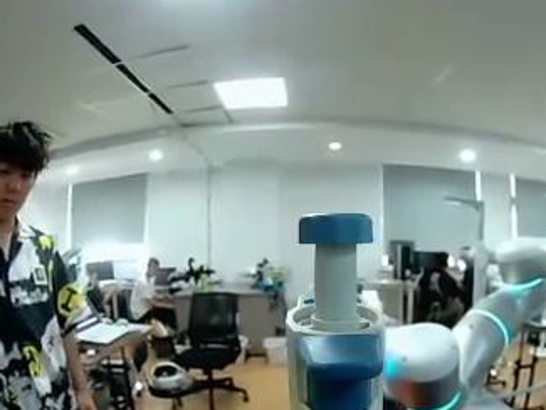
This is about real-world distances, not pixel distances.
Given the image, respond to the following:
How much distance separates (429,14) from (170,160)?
401.7 cm

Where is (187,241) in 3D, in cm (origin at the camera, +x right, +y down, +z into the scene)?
(-132.9, 51.3, 541.8)

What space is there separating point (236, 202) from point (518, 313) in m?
5.004

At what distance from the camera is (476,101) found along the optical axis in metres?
2.939

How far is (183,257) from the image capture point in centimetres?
537.8

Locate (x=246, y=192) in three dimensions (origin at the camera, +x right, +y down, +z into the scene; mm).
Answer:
(-408, -198, 5434)

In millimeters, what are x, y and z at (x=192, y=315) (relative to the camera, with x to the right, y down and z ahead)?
(-775, 991, 3174)

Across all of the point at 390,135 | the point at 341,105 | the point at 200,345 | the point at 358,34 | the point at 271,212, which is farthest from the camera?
the point at 271,212

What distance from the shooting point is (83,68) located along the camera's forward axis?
7.498 ft

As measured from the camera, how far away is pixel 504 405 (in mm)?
1839

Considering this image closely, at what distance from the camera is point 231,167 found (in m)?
5.510

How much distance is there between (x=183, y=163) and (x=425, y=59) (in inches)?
150.05

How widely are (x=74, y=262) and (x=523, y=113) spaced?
469.3 cm

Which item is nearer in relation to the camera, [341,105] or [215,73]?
[215,73]

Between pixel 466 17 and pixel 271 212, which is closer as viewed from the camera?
pixel 466 17

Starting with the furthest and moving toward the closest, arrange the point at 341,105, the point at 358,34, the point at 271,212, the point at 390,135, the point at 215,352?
the point at 271,212 → the point at 390,135 → the point at 341,105 → the point at 215,352 → the point at 358,34

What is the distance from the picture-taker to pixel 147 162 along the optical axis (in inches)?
194.36

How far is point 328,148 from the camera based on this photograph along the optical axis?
473.0cm

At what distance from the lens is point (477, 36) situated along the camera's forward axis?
1.890m

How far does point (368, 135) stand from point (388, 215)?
5.849ft

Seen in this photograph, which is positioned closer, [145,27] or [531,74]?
[145,27]

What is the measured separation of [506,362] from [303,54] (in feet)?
11.299

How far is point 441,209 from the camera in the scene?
5.294 meters
